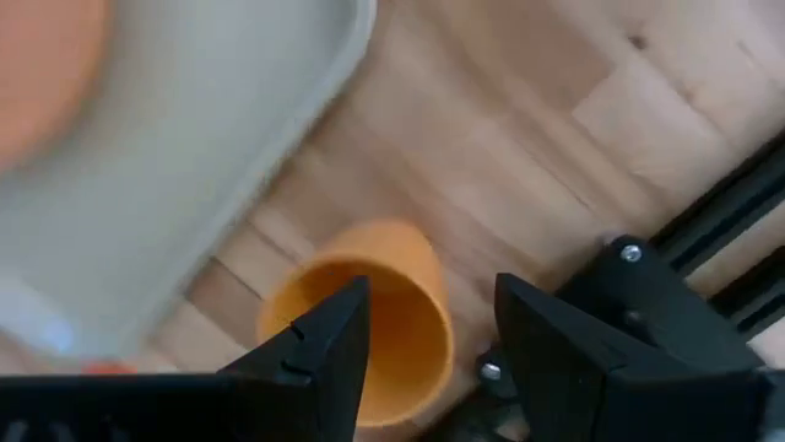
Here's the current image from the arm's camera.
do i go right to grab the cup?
no
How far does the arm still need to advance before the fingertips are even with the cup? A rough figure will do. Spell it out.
three inches
